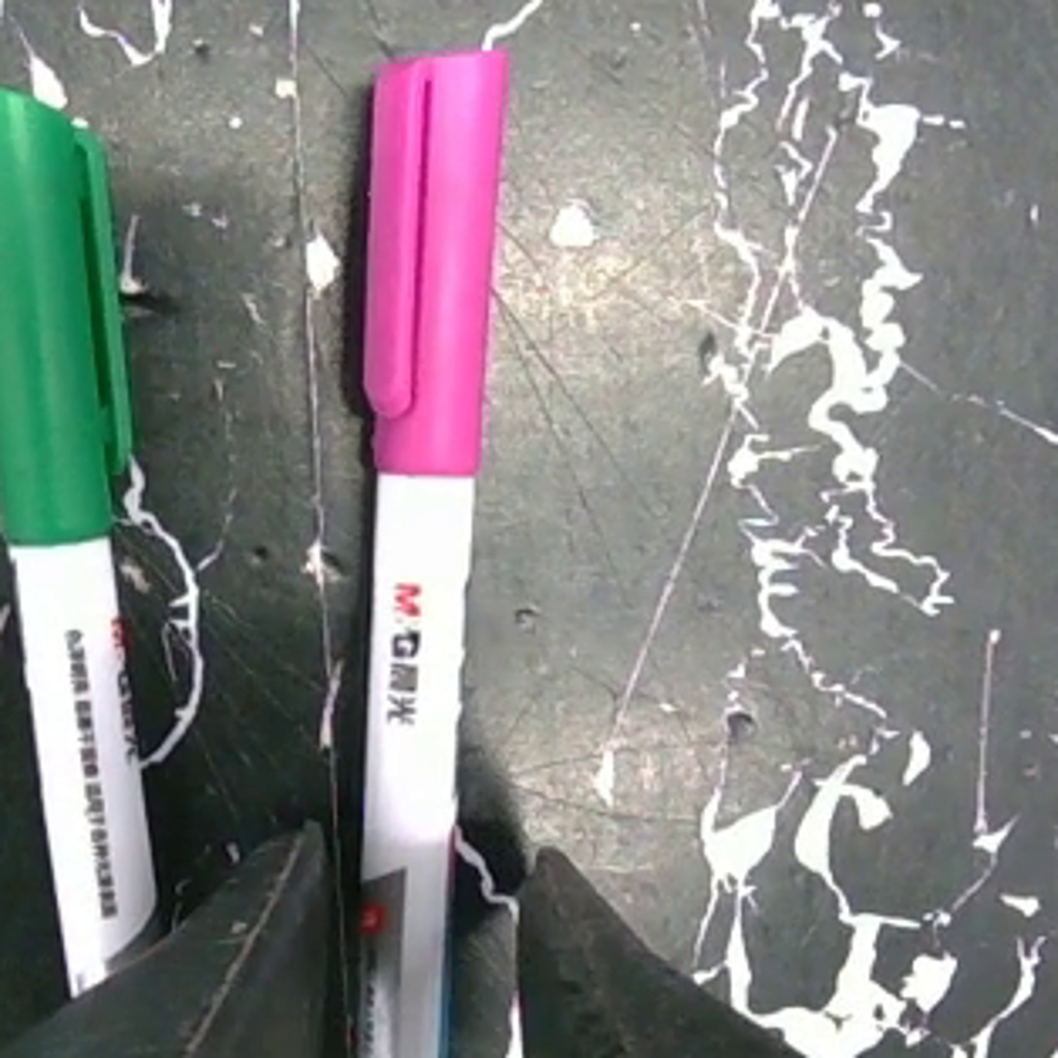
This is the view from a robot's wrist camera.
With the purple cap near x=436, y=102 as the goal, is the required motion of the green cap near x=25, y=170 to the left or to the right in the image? right
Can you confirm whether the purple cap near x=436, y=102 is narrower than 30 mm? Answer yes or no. yes
